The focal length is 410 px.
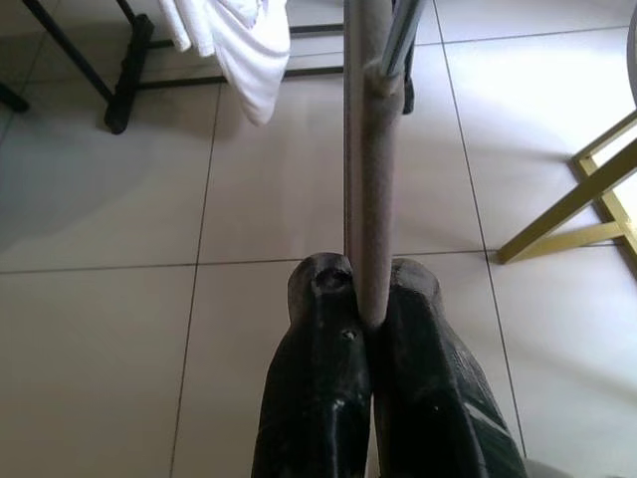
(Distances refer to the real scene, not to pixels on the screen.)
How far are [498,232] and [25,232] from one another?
3.145ft

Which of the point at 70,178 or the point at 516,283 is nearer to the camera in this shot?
the point at 516,283

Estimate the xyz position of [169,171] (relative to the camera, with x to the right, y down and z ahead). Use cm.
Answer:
(-32.5, -14.6, 85.9)

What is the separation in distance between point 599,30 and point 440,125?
449 millimetres

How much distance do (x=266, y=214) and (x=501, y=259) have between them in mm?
444

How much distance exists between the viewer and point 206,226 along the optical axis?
2.630 ft

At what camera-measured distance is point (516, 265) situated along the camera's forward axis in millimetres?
701

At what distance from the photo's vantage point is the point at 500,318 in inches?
26.34

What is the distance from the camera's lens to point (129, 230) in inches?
32.26

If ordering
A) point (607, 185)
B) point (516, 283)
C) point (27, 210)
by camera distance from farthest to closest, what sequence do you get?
point (27, 210), point (516, 283), point (607, 185)

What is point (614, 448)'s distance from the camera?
1.904 feet

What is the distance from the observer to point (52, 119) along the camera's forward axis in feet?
3.13

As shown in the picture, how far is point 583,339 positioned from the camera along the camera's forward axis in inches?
25.30

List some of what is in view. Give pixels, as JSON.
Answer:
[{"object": "thin grey hanger", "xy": [365, 149]}]

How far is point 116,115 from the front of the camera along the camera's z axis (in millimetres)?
888

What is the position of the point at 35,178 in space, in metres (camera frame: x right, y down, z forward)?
(-0.641, -0.137, 0.891)

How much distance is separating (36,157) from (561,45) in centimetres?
121.8

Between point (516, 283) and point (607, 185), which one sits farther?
point (516, 283)
